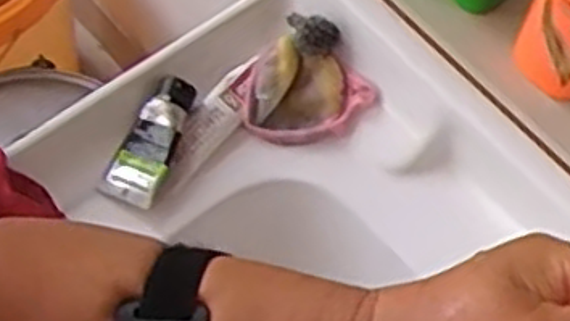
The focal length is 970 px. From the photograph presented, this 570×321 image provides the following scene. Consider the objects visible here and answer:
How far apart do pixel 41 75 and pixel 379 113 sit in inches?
23.73

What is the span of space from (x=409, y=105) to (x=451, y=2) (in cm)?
9.3

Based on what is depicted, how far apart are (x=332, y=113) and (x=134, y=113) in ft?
0.56

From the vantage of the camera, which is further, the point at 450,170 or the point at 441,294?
the point at 450,170

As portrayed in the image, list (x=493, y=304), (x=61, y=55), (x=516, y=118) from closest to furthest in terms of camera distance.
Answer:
1. (x=493, y=304)
2. (x=516, y=118)
3. (x=61, y=55)

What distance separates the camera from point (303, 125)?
843 millimetres

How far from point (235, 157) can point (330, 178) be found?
0.08 m

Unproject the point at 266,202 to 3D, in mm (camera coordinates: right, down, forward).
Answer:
(-16, 36, 824)

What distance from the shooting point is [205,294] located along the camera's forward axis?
0.37 m

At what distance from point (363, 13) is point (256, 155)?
154mm

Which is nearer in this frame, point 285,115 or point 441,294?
point 441,294

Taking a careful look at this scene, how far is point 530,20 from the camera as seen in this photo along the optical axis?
2.441 feet

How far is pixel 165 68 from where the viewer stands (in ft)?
2.71

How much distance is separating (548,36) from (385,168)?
18.0cm

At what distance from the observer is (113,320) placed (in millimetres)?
362

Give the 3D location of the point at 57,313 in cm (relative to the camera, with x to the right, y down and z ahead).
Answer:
(-8.5, 5.7, 35.9)

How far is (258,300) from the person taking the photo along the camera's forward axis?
14.55 inches

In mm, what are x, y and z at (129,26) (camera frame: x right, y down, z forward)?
(-266, -229, 1651)

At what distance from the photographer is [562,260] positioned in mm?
369

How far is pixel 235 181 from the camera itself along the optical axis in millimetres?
824

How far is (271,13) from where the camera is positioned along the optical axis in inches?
33.80

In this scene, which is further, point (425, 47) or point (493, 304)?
point (425, 47)

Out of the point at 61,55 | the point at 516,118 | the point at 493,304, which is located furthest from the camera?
the point at 61,55
